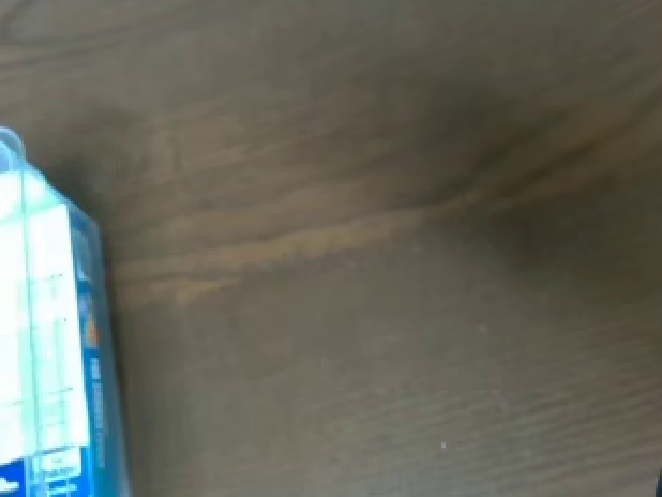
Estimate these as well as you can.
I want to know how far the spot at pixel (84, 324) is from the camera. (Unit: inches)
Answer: 15.1 inches.
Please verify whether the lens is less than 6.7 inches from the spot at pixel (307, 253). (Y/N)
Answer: N.
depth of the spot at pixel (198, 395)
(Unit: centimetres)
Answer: 38.7 centimetres.
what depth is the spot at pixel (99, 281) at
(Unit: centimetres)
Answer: 40.9 centimetres.
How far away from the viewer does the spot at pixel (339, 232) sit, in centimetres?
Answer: 40.1 centimetres.
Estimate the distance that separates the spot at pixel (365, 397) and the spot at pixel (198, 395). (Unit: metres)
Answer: 0.094 metres.
